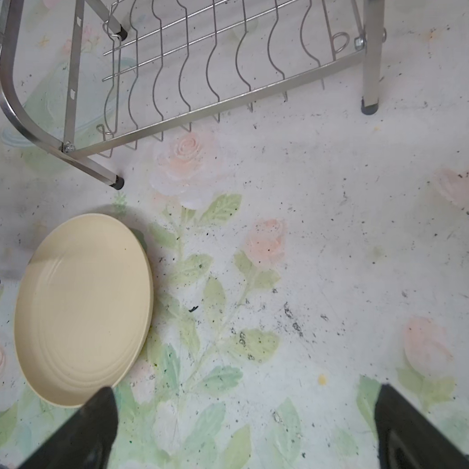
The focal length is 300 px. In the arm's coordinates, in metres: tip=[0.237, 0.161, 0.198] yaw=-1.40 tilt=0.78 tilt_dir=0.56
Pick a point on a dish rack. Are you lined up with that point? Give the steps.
Dish rack: at (210, 41)
Where the gripper would land if it went straight down: (317, 343)
Error right in the picture: about -0.115 m
Error up in the picture: about 0.346 m
Picture right, in the arm's axes = (cos(yaw), sin(yaw)) = (cos(-1.40), sin(-1.40)) = (0.170, -0.985)
Picture up, in the arm's axes = (-sin(yaw), cos(yaw)) = (0.985, 0.170)
Move = error right * picture right + error up * picture up = -0.115 * (0.170, -0.985) + 0.346 * (0.985, 0.170) = (0.321, 0.172) m
New position = tip + move = (0.237, 0.161) + (0.321, 0.172) = (0.558, 0.333) m
Distance to move = sqrt(0.321^2 + 0.172^2) = 0.364 m
Lined up (within 0.02 m)? 0.364 >= 0.02, so no
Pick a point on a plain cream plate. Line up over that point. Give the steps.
Plain cream plate: at (82, 310)
Where the gripper would land if it went straight down: (317, 343)
Error right in the picture: about -0.279 m
Error up in the picture: about 0.030 m
Picture right, in the arm's axes = (cos(yaw), sin(yaw)) = (cos(-1.40), sin(-1.40)) = (0.170, -0.985)
Picture up, in the arm's axes = (-sin(yaw), cos(yaw)) = (0.985, 0.170)
Move = error right * picture right + error up * picture up = -0.279 * (0.170, -0.985) + 0.030 * (0.985, 0.170) = (-0.018, 0.280) m
New position = tip + move = (0.237, 0.161) + (-0.018, 0.280) = (0.219, 0.441) m
Distance to move = sqrt((-0.018)^2 + 0.280^2) = 0.281 m
Lined up before moving (within 0.02 m)? 0.281 >= 0.02, so no
